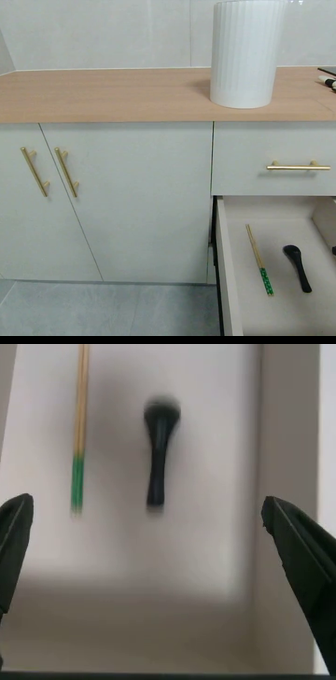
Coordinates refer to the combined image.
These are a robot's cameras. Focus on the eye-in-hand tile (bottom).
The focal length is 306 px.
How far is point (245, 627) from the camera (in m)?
0.37
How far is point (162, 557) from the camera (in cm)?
38.4
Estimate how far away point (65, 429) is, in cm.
41.0
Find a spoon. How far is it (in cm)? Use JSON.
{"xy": [158, 451], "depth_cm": 38.9}
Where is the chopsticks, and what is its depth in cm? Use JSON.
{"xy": [78, 433], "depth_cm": 40.5}
